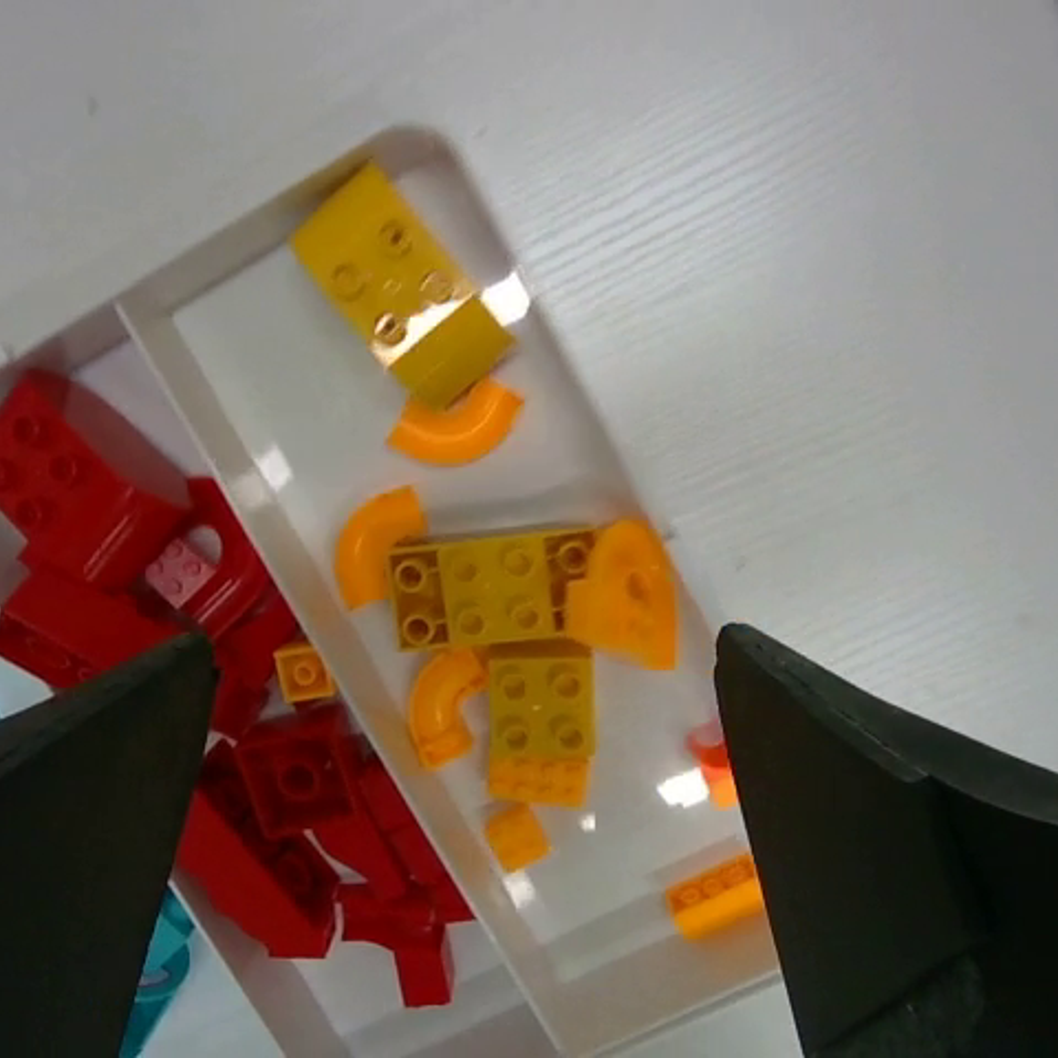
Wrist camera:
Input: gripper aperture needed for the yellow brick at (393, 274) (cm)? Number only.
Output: 3.1
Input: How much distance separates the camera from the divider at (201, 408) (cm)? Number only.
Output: 25.8
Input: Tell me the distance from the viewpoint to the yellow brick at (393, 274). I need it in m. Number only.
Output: 0.224
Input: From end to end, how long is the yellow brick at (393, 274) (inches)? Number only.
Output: 2.5
